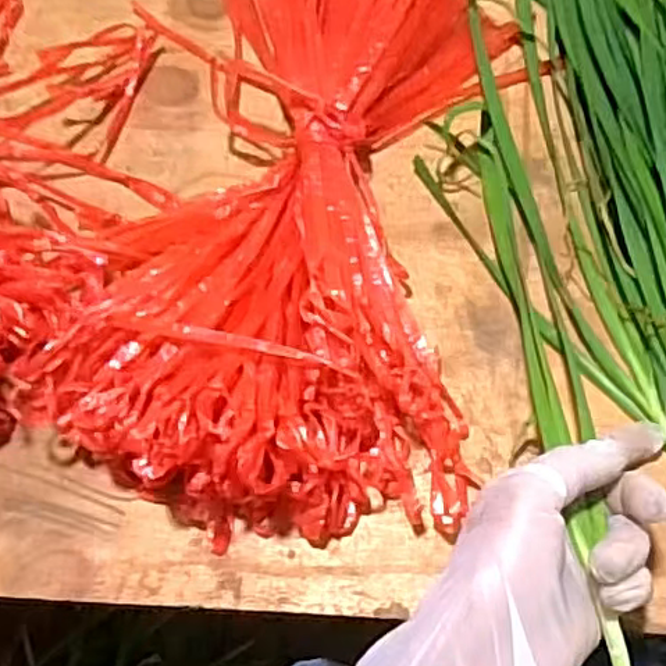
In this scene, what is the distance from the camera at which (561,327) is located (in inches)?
15.52

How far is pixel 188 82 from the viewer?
48.6 centimetres

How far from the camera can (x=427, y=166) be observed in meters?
0.440

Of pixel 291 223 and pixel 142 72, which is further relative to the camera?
pixel 142 72

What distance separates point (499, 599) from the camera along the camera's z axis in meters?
0.272

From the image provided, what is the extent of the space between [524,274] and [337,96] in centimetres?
13.2

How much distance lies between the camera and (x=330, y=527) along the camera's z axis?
35.6cm

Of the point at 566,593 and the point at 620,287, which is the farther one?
the point at 620,287

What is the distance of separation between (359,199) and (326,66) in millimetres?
81

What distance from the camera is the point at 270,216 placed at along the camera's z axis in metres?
0.403

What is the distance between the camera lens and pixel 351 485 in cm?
35.8

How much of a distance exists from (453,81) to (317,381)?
0.667 feet

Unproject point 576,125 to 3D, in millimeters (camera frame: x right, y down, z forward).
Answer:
(131, -109, 447)

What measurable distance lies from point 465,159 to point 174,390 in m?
0.200

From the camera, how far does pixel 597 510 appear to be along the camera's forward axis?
0.319 m

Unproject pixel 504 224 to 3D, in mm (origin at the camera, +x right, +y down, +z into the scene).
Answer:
(88, -54, 422)

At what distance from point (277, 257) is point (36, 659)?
0.668 m

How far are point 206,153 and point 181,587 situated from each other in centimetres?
23.4

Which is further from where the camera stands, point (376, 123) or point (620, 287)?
point (376, 123)

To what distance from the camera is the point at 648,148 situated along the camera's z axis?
414 millimetres

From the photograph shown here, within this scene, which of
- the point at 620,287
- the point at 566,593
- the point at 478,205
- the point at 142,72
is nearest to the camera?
the point at 566,593

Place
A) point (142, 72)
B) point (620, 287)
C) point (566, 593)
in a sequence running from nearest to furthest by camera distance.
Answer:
point (566, 593)
point (620, 287)
point (142, 72)

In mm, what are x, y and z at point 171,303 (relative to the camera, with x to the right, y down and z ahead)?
(-71, -11, 377)
